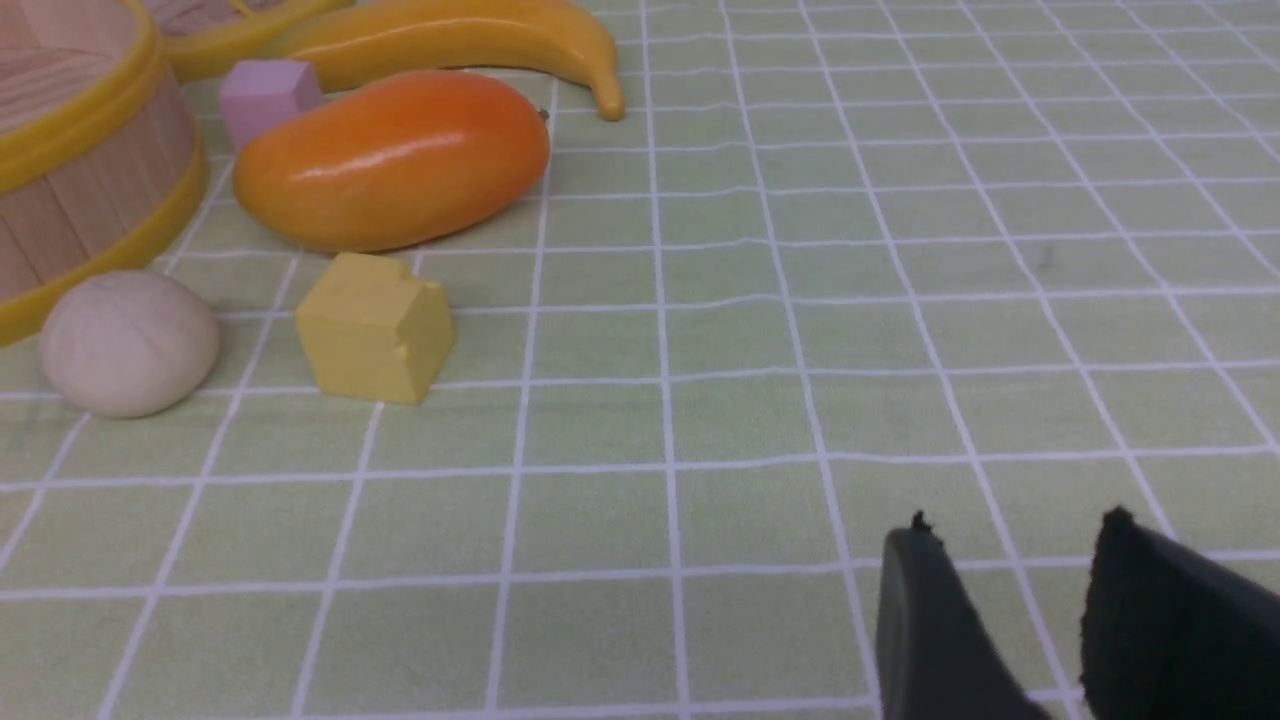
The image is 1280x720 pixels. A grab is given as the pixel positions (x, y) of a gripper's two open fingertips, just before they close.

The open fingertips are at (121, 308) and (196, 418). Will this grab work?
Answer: Yes

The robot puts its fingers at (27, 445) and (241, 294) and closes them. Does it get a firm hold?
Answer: Yes

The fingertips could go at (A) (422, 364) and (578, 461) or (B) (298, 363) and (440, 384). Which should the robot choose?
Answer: B

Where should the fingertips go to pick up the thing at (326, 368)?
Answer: [[306, 426], [478, 296]]

